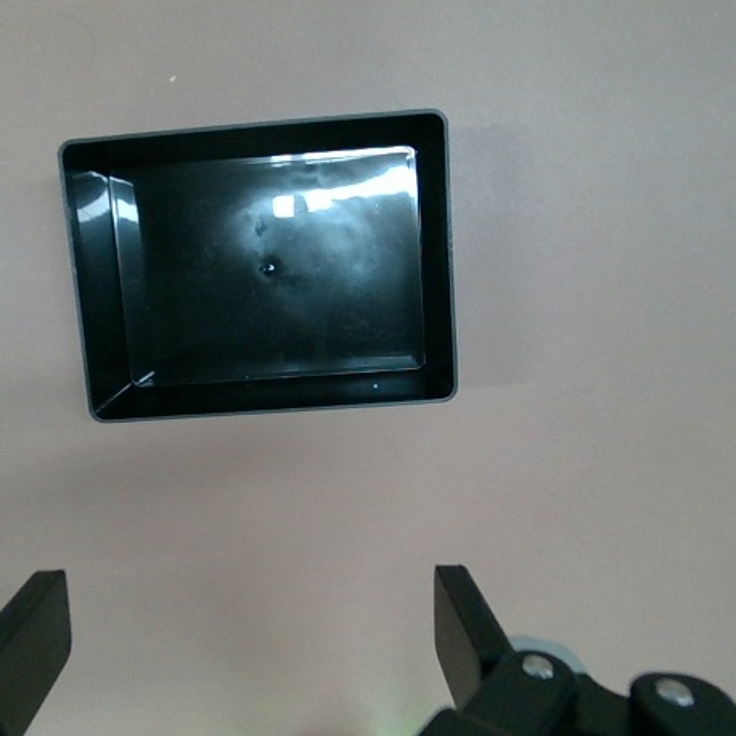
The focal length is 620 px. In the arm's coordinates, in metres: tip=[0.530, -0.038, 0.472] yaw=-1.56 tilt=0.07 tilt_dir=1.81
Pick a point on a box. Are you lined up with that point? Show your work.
Box: at (441, 254)
Going straight down, the gripper lands at: (311, 349)
Offset right in the picture ≈ 0.117 m
Offset up in the picture ≈ 0.093 m
Picture right, in the arm's axes = (cos(yaw), sin(yaw)) = (cos(-1.56), sin(-1.56)) = (0.011, -1.000)
Picture up, in the arm's axes = (-sin(yaw), cos(yaw)) = (1.000, 0.011)
Move = offset right · picture right + offset up · picture up = 0.117 · (0.011, -1.000) + 0.093 · (1.000, 0.011) = (0.094, -0.116) m
New position = tip + move = (0.530, -0.038) + (0.094, -0.116) = (0.624, -0.154) m
Length of the move = √(0.094² + (-0.116)²) = 0.149 m
Lined up (within 0.02 m)? 0.149 ≥ 0.02, so no
